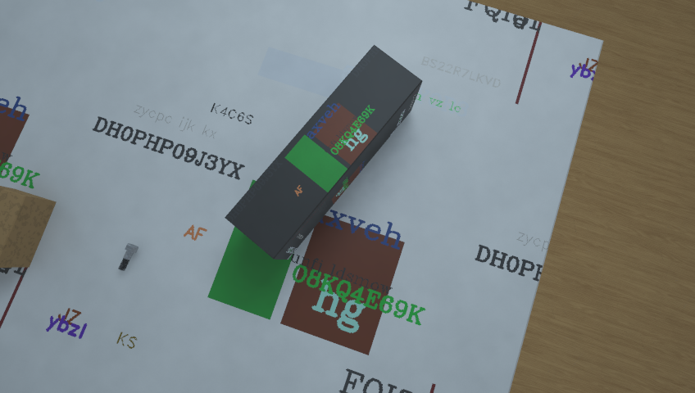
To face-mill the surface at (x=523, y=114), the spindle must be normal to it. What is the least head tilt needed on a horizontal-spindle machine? 90°
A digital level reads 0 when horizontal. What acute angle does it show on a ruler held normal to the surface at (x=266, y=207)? 90°
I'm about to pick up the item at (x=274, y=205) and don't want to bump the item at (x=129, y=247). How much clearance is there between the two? 9.5 cm
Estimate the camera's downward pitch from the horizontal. 81°
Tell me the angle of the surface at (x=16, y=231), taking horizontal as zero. 90°
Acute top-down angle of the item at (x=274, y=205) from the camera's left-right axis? 51°
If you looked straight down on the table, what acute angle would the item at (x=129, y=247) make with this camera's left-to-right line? 68°
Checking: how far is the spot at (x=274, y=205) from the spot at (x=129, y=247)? 14.9 cm
